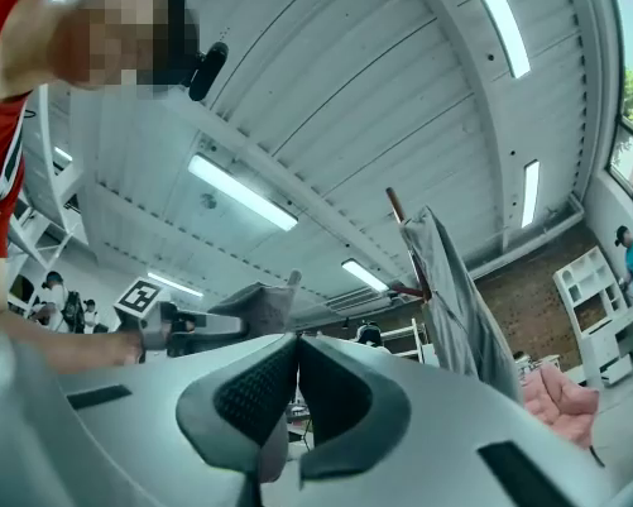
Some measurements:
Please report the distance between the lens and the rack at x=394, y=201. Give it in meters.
0.616 m.

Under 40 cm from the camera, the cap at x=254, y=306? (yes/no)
Yes.

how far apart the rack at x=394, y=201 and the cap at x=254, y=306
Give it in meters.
0.556 m.

